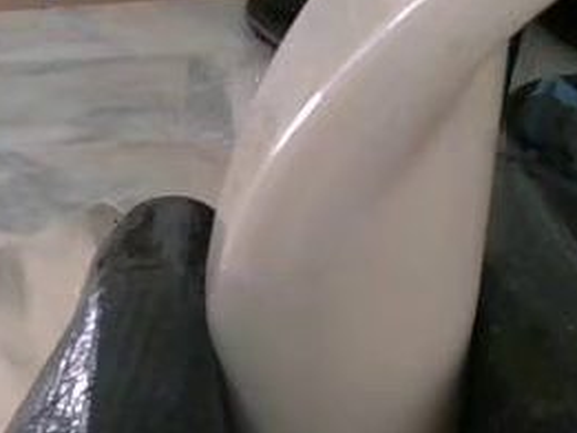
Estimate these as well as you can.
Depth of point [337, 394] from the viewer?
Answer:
roughly 6.3 centimetres
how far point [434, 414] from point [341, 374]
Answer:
roughly 0.9 centimetres
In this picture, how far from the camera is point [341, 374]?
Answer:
roughly 6.3 centimetres
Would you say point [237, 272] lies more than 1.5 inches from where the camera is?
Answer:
yes
